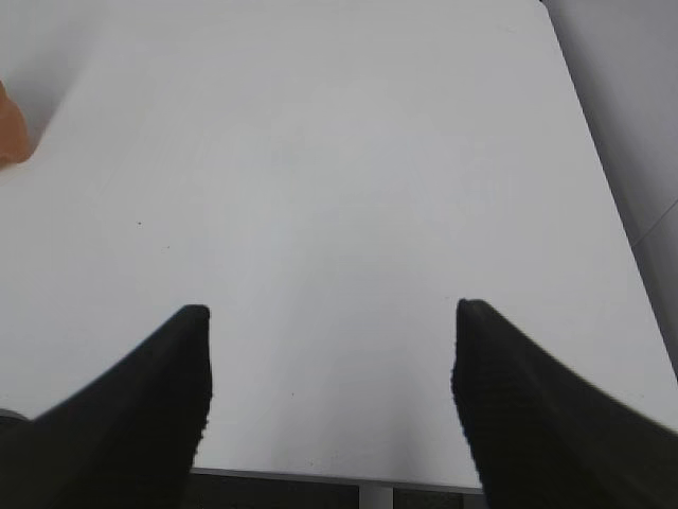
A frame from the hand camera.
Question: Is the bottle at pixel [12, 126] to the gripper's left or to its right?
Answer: Left.

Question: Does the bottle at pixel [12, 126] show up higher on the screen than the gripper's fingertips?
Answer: Yes.

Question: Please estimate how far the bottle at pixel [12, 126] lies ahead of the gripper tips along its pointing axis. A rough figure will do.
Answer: About 31 cm.

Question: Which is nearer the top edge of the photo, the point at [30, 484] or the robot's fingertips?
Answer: The robot's fingertips.

